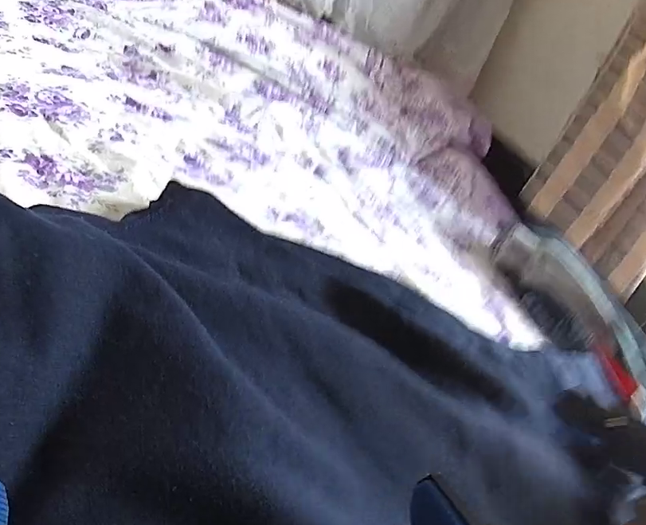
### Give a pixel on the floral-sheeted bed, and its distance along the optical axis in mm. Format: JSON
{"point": [70, 85], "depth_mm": 315}

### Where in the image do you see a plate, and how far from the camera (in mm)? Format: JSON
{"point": null, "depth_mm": null}

